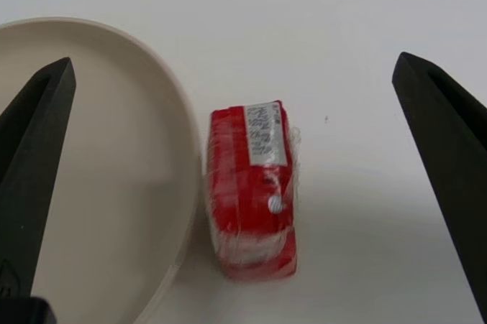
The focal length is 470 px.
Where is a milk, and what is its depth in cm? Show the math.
Location: (252, 187)
Endpoints: (207, 192), (294, 189)
Apparent size = √((294 − 207)² + (192 − 189)²) = 87 px
Real size ≈ 3.3 cm
Distance from the camera = focal length × real size ÷ apparent size = 470 × 3.3 ÷ 87 = 17.8 cm
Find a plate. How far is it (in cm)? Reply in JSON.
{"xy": [125, 116], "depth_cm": 28.5}
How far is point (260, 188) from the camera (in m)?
0.174
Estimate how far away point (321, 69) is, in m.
0.282
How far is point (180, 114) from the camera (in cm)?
26.8
